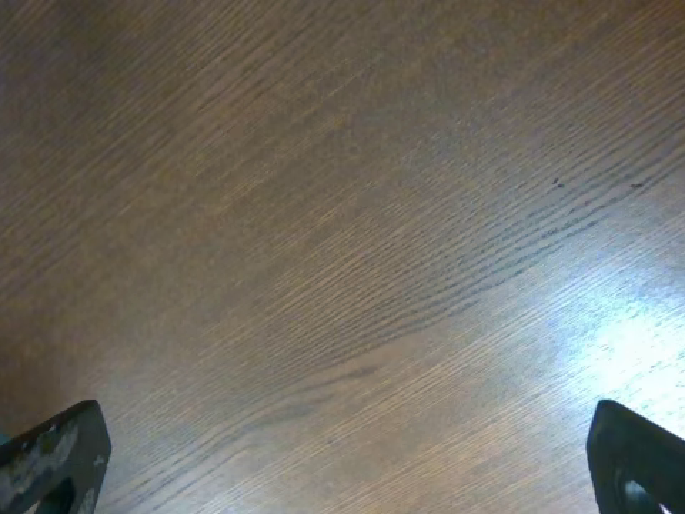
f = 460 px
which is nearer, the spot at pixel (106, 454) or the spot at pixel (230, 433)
The spot at pixel (106, 454), it seems.
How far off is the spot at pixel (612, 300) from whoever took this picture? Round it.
I'd estimate 0.28 metres.
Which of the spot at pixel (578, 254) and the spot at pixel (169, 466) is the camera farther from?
That's the spot at pixel (169, 466).
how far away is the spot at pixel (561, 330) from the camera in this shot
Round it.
Roughly 0.28 metres from the viewpoint.
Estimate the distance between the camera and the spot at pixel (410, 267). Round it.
It's roughly 0.28 metres from the lens.
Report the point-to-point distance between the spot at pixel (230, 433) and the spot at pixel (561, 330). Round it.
Around 0.22 metres.
